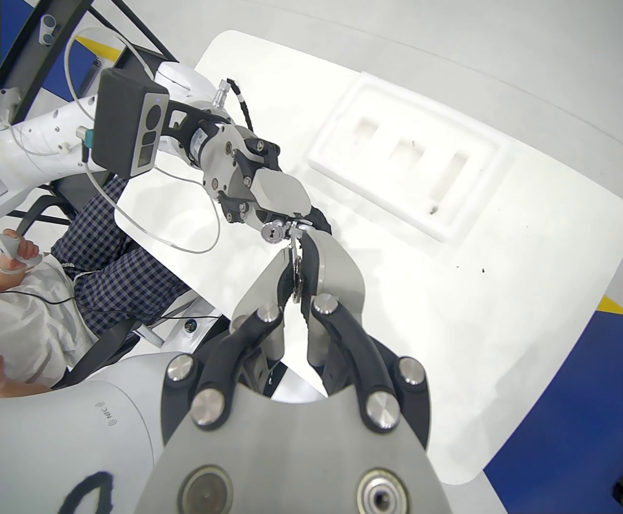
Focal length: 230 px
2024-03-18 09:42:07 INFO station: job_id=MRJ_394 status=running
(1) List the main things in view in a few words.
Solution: Two robot grippers, small metal parts, white table, white tray, seated person
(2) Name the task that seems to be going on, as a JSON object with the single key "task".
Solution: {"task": "two robot grippers handling small metal parts together above a table"}
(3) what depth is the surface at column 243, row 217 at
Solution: 22.6 cm
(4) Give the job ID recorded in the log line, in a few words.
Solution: Job ID MRJ_394
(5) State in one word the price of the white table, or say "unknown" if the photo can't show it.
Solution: Unknown
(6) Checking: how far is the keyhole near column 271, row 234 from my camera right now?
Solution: 18.6 cm
